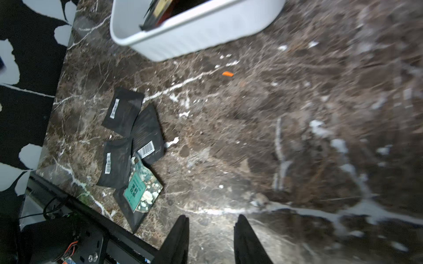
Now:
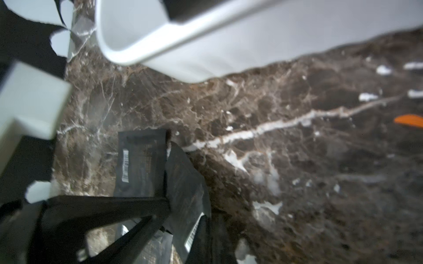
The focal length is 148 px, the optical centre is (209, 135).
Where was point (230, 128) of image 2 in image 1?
[173, 83]
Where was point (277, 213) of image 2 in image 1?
[187, 115]
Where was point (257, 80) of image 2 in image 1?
[185, 61]
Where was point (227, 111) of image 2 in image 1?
[173, 75]
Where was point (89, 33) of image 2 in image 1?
[90, 30]
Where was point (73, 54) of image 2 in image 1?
[73, 43]
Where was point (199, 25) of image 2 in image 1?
[150, 33]
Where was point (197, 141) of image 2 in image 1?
[158, 92]
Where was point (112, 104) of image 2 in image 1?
[107, 77]
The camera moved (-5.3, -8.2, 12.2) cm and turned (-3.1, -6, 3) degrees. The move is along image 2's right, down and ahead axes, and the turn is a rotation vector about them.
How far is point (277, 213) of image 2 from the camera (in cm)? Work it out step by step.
Same point in image 1: (187, 115)
Lens distortion: small, but non-square pixels can throw off triangulation
Depth by eye ≈ 9.2 cm
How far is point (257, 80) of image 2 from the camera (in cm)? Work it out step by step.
Same point in image 1: (185, 61)
Lens distortion: small, but non-square pixels can throw off triangulation
Depth by eye ≈ 10.5 cm
